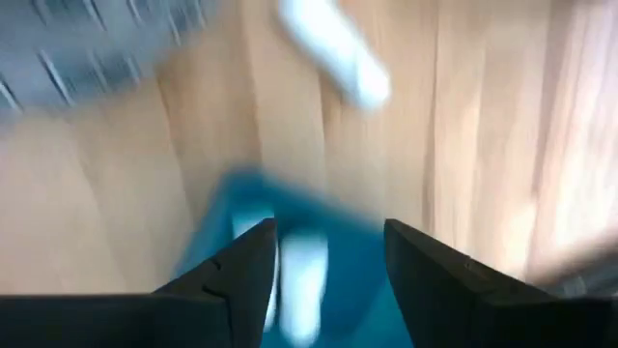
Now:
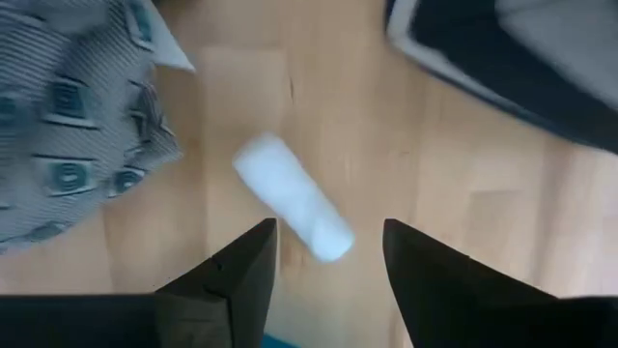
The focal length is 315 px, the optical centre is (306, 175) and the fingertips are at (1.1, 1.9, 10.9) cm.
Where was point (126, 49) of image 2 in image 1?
out of view
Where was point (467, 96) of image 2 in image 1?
out of view
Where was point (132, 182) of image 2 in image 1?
[183, 31]
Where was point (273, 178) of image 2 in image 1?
[312, 24]
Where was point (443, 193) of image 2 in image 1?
[461, 48]
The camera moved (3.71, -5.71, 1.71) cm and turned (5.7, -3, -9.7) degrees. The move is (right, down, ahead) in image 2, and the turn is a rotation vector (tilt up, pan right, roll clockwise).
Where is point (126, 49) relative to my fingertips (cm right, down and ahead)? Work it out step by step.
Match in image 1: out of view, so can't triangulate
Depth by eye ~ 10.7 cm
Right of the camera = (x - centre x) * depth / focal length = (126 - 306) * 10.7 / 315 = -6.1 cm
Down from the camera = (y - centre y) * depth / focal length = (49 - 175) * 10.7 / 315 = -4.3 cm
Offset = (right, down, depth) - fingertips = (-6.1, -4.3, 10.7) - (1.1, 1.9, 10.9) = (-7.2, -6.2, -0.2) cm
Would the fingertips close on that exact spot? no
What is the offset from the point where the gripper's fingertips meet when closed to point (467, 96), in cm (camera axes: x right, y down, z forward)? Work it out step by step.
Match in image 1: out of view, so can't triangulate
Depth by eye ~ 19.9 cm
Right of the camera ~ 10.3 cm
Down from the camera ~ -5.1 cm
Offset = (right, down, depth) - fingertips = (10.3, -5.1, 19.9) - (1.1, 1.9, 10.9) = (9.2, -7.0, 9.0) cm
Would the fingertips close on that exact spot? no
